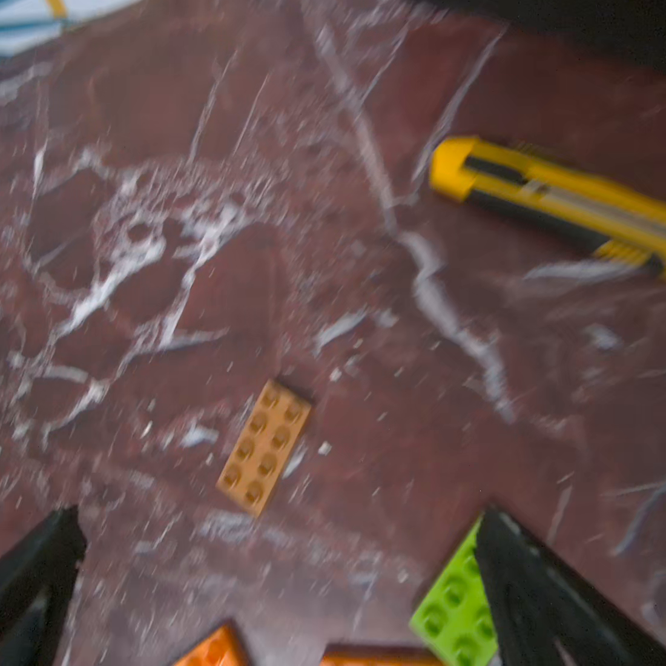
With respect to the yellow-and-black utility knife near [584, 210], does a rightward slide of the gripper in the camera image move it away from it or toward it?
toward it
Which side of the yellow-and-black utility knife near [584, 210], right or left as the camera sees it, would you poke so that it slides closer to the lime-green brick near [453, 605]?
right
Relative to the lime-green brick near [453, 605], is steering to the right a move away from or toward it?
toward
